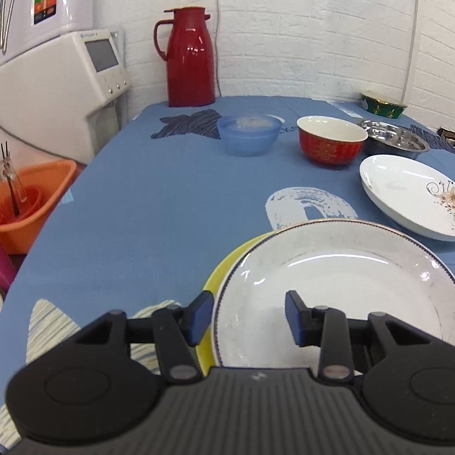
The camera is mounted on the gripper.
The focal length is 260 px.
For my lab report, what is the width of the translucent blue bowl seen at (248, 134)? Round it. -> 9 cm
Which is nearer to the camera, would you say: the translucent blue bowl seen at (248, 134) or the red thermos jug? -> The translucent blue bowl
